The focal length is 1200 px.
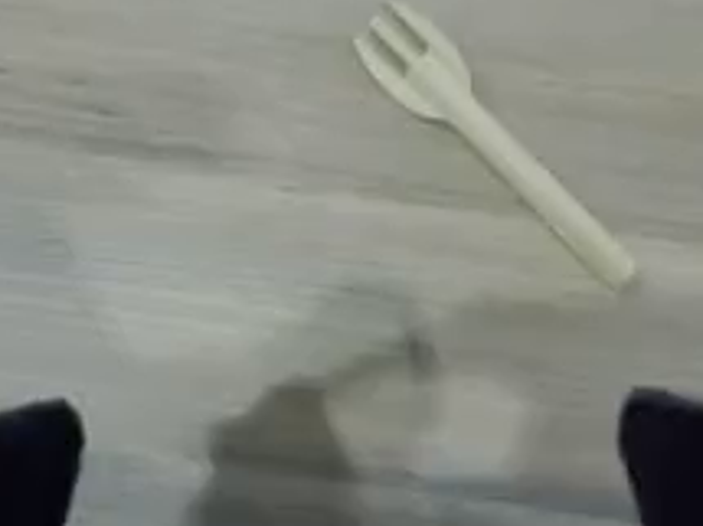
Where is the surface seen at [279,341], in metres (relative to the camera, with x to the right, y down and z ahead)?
(-0.022, 0.025, 0.371)

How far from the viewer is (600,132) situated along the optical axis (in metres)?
0.373

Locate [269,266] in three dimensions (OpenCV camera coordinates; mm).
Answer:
(-26, 1, 373)

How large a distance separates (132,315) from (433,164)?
10.5 cm

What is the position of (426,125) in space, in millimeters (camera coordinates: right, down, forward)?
(23, -42, 374)

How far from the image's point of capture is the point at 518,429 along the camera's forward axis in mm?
367

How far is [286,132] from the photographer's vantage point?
1.233ft

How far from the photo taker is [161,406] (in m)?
0.371

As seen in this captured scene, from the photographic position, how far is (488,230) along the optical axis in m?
0.371

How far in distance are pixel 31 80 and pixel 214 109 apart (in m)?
0.059

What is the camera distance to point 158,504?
0.369m

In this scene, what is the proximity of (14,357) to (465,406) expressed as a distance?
0.142 m

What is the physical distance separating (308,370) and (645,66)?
140 mm

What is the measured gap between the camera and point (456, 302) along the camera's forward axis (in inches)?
14.58

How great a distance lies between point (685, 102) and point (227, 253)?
14.9cm

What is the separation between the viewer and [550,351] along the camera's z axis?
0.368 metres

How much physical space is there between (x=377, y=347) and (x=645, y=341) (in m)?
0.082

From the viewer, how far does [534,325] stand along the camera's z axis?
0.369m
